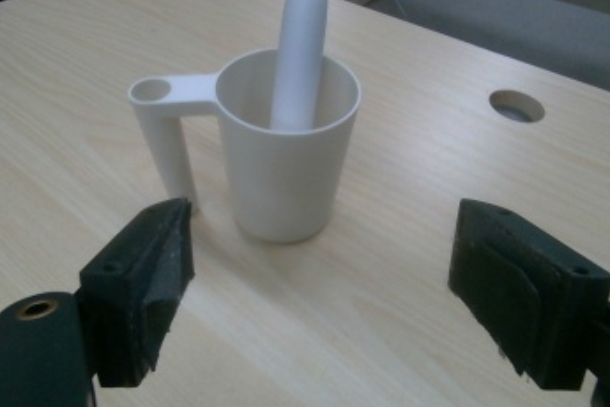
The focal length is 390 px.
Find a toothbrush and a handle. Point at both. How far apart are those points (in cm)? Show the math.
Toothbrush: pixel (306, 7), depth ≈ 19.1 cm
Handle: pixel (168, 98), depth ≈ 18.7 cm
Gap in the image plane ≈ 8.2 cm
Depth gap = 19.1 − 18.7 = 0.4 cm
Straight-line distance = √(gap in the image plane² + depth gap²) = √(8.2² + 0.4²) = 8.2 cm
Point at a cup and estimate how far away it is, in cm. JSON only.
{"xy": [282, 165], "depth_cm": 19.0}
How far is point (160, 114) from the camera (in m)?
0.190
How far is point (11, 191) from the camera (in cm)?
27.2
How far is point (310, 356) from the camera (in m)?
0.210
